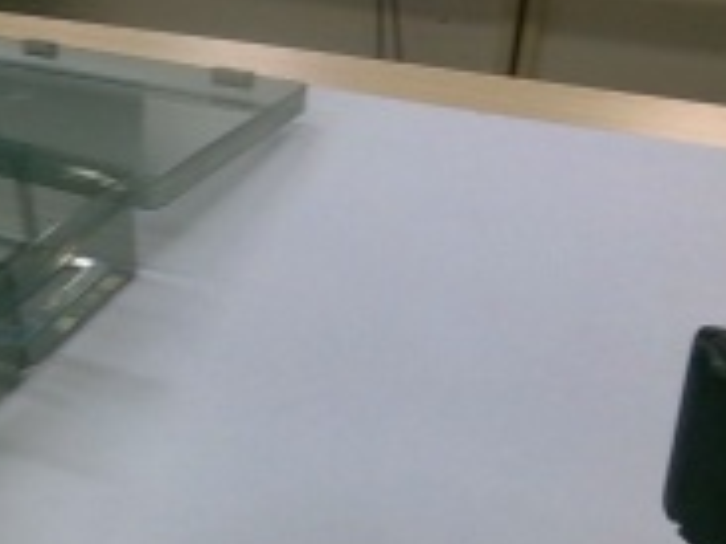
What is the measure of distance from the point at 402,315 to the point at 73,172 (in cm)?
12.0

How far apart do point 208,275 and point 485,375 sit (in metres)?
0.100

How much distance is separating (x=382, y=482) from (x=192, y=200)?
0.530 ft

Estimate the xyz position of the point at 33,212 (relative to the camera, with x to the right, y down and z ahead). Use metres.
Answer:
(-0.119, -0.022, 0.300)

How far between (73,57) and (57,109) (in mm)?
76

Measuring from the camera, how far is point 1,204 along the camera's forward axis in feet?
0.998

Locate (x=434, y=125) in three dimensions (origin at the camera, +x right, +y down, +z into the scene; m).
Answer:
(0.030, -0.066, 0.407)

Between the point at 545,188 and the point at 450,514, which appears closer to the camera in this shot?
the point at 450,514

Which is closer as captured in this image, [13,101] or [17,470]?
[17,470]

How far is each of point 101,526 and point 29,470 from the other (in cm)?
2.9

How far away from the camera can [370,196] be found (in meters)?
0.349

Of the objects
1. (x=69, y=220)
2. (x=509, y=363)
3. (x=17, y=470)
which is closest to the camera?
(x=17, y=470)

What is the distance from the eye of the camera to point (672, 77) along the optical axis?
1.542 meters

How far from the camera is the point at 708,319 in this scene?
0.959ft

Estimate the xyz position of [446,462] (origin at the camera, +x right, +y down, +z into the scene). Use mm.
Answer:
(21, 50, 231)

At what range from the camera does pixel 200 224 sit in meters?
0.327

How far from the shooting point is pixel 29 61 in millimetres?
461

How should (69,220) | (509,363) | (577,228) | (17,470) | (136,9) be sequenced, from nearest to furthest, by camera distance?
(17,470) < (69,220) < (509,363) < (577,228) < (136,9)

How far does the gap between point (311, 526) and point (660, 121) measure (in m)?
0.338

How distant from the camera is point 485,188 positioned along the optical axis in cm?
35.8

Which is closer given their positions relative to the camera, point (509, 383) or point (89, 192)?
point (509, 383)

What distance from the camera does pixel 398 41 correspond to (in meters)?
1.569

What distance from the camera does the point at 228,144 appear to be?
34.3cm
